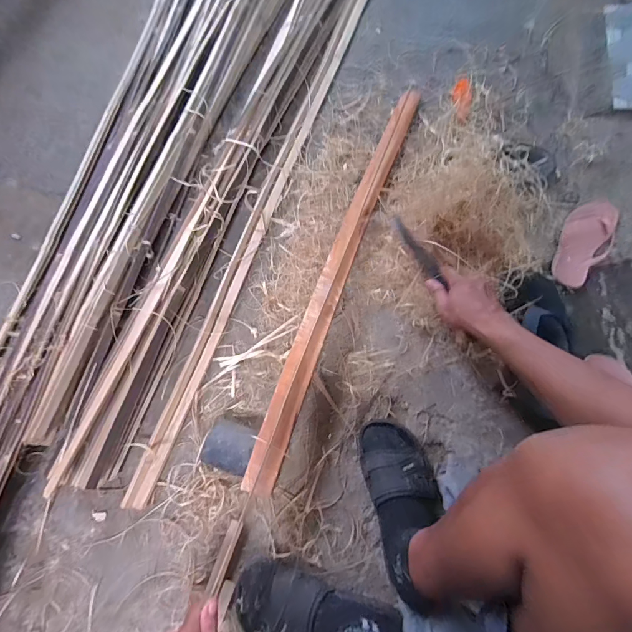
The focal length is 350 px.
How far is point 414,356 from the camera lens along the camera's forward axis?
67.3cm

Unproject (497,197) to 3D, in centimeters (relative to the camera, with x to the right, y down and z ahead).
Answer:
(37.3, -24.4, 72.3)

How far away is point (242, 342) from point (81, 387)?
0.289 metres

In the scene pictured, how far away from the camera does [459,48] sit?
0.976 m

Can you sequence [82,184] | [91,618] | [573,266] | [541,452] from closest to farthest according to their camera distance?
[541,452] → [91,618] → [573,266] → [82,184]

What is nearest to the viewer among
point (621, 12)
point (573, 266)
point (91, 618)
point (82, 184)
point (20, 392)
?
point (91, 618)

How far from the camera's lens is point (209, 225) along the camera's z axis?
72.4 centimetres

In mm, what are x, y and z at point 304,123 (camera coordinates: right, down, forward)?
(-29, -488, 889)

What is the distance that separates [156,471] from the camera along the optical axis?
602 mm

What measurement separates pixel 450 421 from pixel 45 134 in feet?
3.802

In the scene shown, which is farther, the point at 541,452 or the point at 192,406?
the point at 192,406

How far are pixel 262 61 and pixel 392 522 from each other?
3.658 feet

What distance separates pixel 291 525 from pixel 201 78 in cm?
100.9

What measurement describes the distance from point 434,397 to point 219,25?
43.40 inches

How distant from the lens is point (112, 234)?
2.376 feet

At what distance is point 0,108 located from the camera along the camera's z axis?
91.7 centimetres

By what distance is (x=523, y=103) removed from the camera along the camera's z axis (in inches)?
35.17

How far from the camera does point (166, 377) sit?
2.171ft

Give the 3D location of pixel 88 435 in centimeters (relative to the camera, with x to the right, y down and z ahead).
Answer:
(-38.3, 20.2, 59.2)

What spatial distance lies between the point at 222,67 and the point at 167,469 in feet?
3.059

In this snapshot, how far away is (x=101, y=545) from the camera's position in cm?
57.7

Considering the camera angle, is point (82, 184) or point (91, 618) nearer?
point (91, 618)

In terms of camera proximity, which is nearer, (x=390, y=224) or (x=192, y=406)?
(x=192, y=406)
